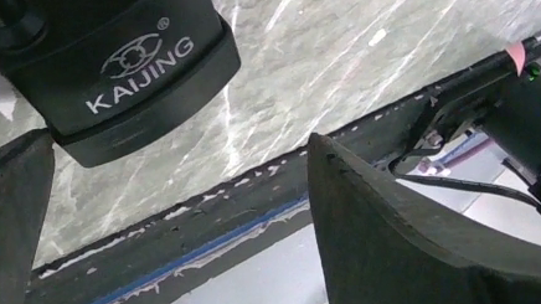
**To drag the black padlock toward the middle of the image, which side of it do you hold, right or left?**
Right.

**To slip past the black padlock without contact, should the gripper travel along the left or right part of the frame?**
Right.

